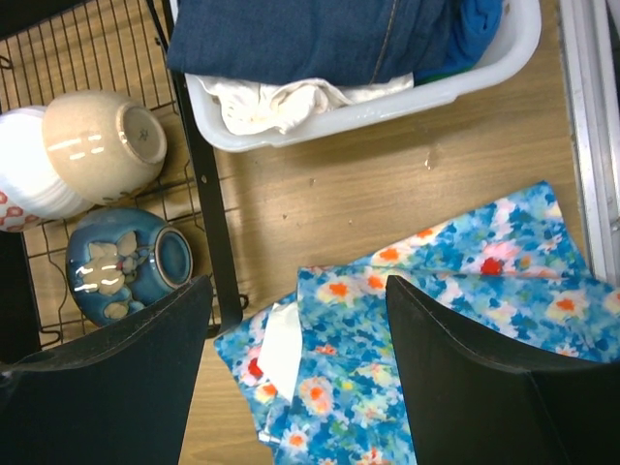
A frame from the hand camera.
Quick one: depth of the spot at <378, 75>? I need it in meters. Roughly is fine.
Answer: about 0.29 m
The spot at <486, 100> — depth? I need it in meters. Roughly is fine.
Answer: about 0.36 m
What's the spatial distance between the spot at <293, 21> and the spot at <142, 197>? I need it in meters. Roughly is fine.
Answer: about 0.28 m
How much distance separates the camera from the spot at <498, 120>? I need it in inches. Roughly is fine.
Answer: about 14 in
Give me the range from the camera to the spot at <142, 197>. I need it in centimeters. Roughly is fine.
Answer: about 45 cm
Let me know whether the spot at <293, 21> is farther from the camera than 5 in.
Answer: yep
